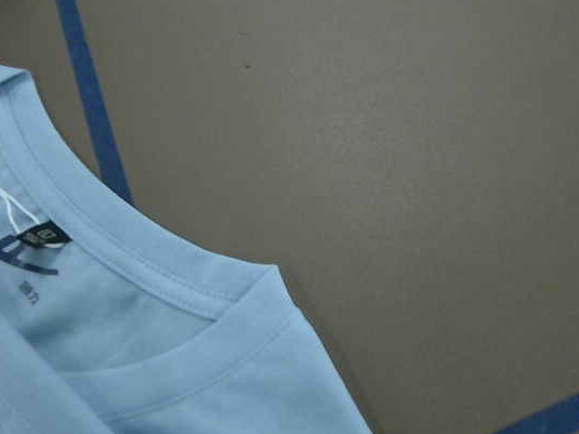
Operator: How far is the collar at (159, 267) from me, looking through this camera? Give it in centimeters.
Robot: 19.9 centimeters from the camera.
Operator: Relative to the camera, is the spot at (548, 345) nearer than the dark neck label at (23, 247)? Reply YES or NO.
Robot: YES
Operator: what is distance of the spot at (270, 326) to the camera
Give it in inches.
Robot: The depth is 7.3 inches.
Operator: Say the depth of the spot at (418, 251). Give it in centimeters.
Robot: Depth: 19.2 centimeters.
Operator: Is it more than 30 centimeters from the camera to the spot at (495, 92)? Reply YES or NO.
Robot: NO
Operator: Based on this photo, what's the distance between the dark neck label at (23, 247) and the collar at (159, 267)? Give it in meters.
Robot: Approximately 0.059 meters.
